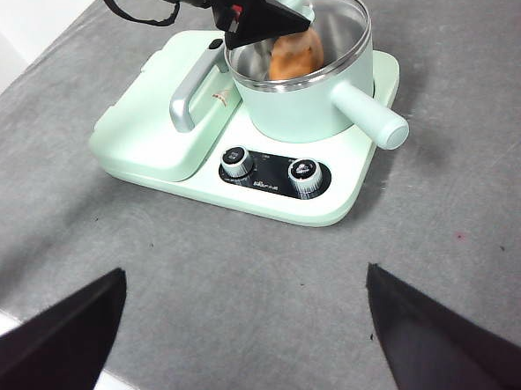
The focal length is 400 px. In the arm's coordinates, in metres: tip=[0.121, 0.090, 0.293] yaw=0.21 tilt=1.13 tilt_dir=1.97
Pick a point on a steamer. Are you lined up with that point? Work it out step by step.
Steamer: at (297, 102)
Where the gripper would land if it went straight down: below the picture
Offset right in the picture ≈ -0.001 m
Offset up in the picture ≈ 0.271 m
Picture right, in the arm's axes = (cos(yaw), sin(yaw)) = (cos(0.21), sin(0.21)) = (0.978, 0.208)
Picture up, in the arm's axes = (-sin(yaw), cos(yaw)) = (-0.208, 0.978)
Move = offset right × picture right + offset up × picture up = -0.001 × (0.978, 0.208) + 0.271 × (-0.208, 0.978) = (-0.057, 0.265) m
Goal = tip + move = (0.121, 0.090) + (-0.057, 0.265) = (0.064, 0.355) m
Length of the move = √((-0.057)² + 0.265²) = 0.271 m
Lined up (within 0.02 m)? 0.271 ≥ 0.02, so no
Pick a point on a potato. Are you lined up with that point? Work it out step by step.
Potato: at (293, 55)
Where the gripper would land if it went straight down: below the picture
Offset right in the picture ≈ 0.004 m
Offset up in the picture ≈ 0.324 m
Picture right, in the arm's axes = (cos(yaw), sin(yaw)) = (cos(0.21), sin(0.21)) = (0.978, 0.208)
Picture up, in the arm's axes = (-sin(yaw), cos(yaw)) = (-0.208, 0.978)
Move = offset right × picture right + offset up × picture up = 0.004 × (0.978, 0.208) + 0.324 × (-0.208, 0.978) = (-0.063, 0.318) m
Goal = tip + move = (0.121, 0.090) + (-0.063, 0.318) = (0.058, 0.408) m
Length of the move = √((-0.063)² + 0.318²) = 0.324 m
Lined up (within 0.02 m)? 0.324 ≥ 0.02, so no
